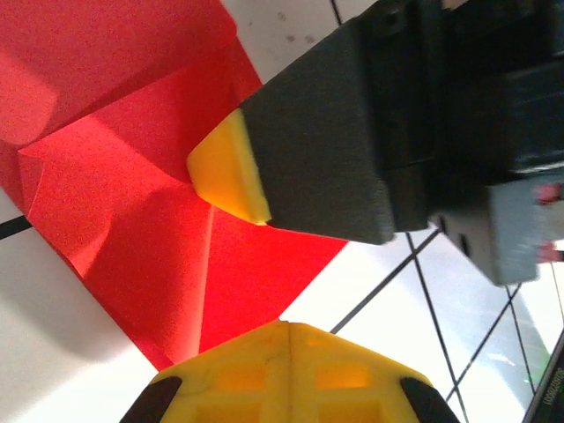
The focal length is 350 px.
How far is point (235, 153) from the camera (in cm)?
9.7
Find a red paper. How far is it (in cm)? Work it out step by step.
Pixel: (132, 202)
Edge pixels: (25, 216), (227, 114)
Span in the image = √((227 − 25)² + (216 − 114)²) = 226 px
Actual span ≈ 7.5 cm
Distance = focal length × actual span ÷ span in the image = 350 × 7.5 ÷ 226 = 11.6 cm
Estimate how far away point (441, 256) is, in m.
0.223
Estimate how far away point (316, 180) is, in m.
0.095
